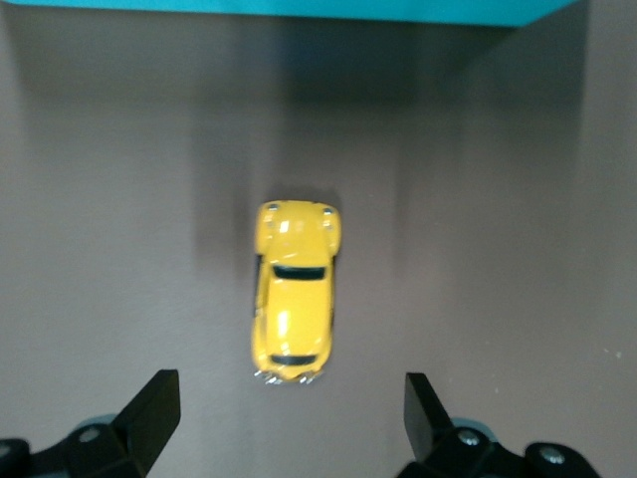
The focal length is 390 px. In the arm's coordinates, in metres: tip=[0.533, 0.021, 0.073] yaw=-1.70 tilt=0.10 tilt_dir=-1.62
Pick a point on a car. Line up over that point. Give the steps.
Car: pixel (295, 303)
Spot straight below the gripper: (292, 346)
Gap right in the picture: about 0.002 m
Gap up in the picture: about 0.022 m
Picture right, in the arm's axes = (cos(yaw), sin(yaw)) = (cos(-1.70), sin(-1.70)) = (-0.129, -0.992)
Picture up, in the arm's axes = (-sin(yaw), cos(yaw)) = (0.992, -0.129)
Move = gap right * picture right + gap up * picture up = 0.002 * (-0.129, -0.992) + 0.022 * (0.992, -0.129) = (0.022, -0.005) m
Goal = tip + move = (0.533, 0.021) + (0.022, -0.005) = (0.555, 0.016) m
Length of the move = sqrt(0.022^2 + (-0.005)^2) = 0.023 m
Lined up before moving (within 0.02 m)? 0.023 >= 0.02, so no
